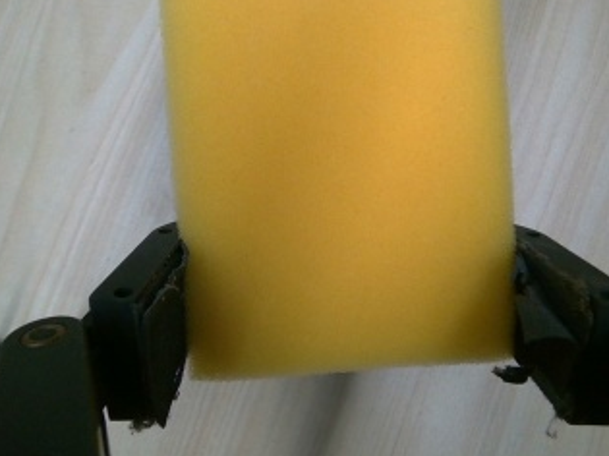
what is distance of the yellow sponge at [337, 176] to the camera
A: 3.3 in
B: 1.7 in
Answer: A
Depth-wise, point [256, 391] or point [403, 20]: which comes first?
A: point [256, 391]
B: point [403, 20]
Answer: B
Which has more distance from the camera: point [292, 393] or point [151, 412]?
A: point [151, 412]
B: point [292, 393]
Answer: B
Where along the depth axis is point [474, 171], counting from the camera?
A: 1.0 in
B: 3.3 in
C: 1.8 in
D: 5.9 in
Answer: B
